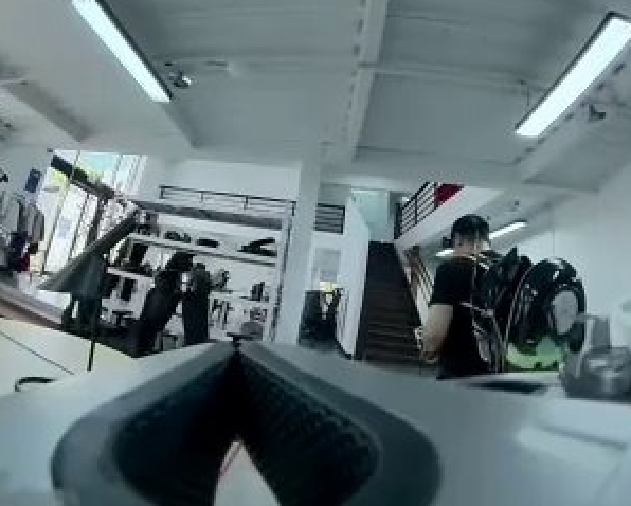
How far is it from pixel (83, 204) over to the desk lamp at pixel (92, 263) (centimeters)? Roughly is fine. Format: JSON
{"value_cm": 441}
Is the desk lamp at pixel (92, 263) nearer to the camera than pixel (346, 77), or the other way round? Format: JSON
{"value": "desk lamp at pixel (92, 263)"}
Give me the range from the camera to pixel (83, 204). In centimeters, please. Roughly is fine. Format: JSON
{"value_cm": 388}
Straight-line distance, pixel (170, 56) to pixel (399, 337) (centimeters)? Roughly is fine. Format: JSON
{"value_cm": 458}
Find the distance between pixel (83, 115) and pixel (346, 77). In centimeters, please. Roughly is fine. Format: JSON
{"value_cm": 275}
